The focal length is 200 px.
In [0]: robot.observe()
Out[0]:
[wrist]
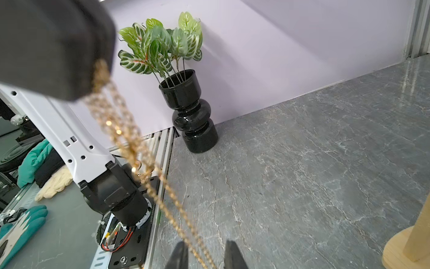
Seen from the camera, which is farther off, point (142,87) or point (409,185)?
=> Point (142,87)
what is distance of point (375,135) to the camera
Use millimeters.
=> 408 mm
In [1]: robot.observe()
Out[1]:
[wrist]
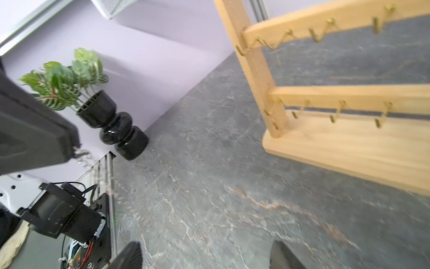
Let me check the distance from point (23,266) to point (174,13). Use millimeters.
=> 795 mm
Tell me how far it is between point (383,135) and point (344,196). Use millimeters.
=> 88 mm
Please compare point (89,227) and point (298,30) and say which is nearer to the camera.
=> Point (298,30)
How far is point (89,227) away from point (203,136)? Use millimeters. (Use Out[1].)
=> 302 mm
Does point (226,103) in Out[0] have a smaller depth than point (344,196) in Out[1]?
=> No
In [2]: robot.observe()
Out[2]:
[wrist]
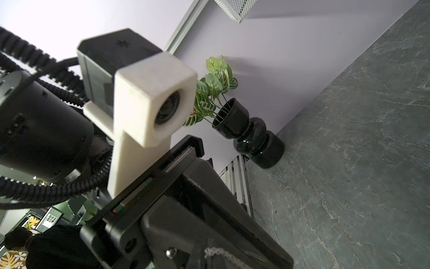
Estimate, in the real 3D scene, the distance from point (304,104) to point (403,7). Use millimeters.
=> 294 mm
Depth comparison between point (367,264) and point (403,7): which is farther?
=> Point (403,7)
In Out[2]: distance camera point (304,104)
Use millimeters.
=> 635 mm
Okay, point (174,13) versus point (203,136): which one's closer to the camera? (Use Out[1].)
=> Point (203,136)
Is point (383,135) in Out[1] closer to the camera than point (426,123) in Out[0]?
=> Yes
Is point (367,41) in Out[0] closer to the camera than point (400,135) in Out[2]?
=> No
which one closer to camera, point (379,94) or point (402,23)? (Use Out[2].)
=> Point (379,94)
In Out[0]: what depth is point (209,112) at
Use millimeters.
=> 509 mm
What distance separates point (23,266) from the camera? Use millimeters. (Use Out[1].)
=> 508 mm
